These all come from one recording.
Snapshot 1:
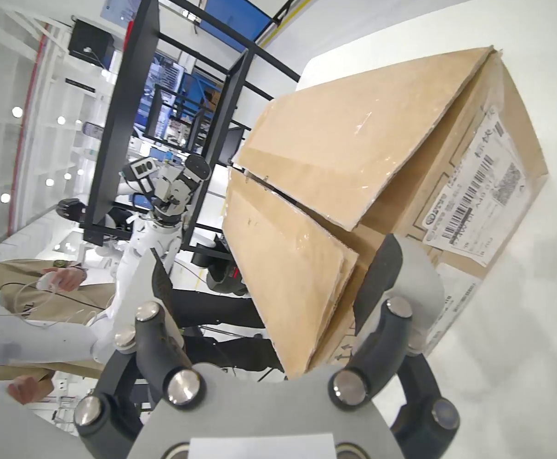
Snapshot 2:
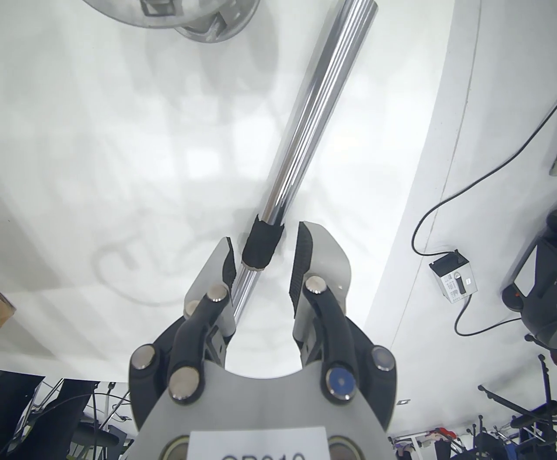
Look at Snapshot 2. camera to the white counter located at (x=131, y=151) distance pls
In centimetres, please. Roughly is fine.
11
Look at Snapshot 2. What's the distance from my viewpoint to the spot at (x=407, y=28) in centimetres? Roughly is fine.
9
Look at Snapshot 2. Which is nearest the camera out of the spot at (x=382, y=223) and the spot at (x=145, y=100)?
spot at (x=145, y=100)
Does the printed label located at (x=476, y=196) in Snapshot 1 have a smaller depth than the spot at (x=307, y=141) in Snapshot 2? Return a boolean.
False
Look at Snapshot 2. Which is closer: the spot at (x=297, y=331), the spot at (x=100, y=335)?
spot at (x=297, y=331)
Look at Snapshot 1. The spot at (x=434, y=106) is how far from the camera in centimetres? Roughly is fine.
11
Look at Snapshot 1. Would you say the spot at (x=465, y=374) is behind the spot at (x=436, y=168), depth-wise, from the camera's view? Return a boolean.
True
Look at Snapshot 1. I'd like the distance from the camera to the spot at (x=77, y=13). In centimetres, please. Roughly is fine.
212
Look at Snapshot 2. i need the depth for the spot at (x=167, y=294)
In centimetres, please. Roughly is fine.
17
